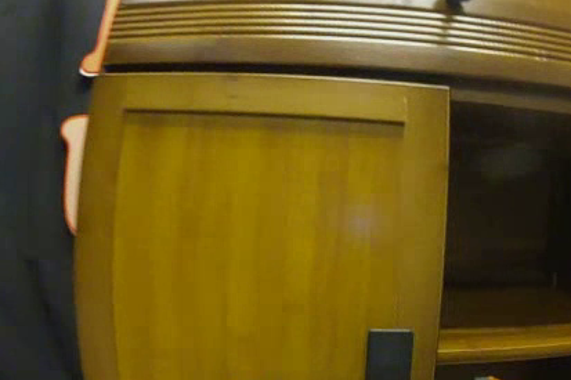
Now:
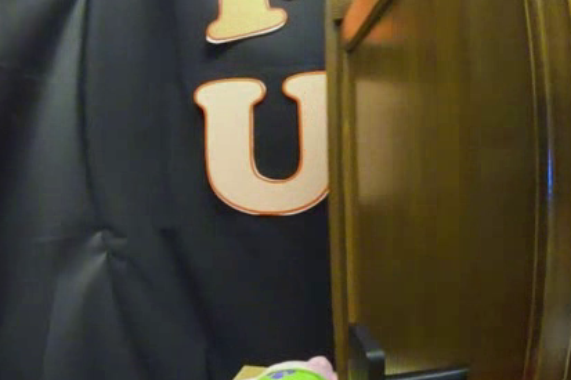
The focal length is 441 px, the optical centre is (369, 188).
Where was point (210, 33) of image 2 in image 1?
[84, 65]
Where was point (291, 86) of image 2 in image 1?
hidden
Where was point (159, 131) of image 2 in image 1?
[29, 160]
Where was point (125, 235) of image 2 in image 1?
out of view
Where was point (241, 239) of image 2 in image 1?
hidden
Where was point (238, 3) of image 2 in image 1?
hidden
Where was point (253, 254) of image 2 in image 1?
hidden
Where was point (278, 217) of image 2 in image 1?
hidden
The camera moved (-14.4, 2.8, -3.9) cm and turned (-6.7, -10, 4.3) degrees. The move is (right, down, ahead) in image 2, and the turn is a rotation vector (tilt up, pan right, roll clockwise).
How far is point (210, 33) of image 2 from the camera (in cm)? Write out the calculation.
In image 1: (84, 65)
Lens distortion: too large to triangulate
Depth by eye ≈ 84.8 cm
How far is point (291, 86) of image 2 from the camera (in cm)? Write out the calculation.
In image 1: hidden, so can't triangulate
Depth by eye ≈ 82.9 cm
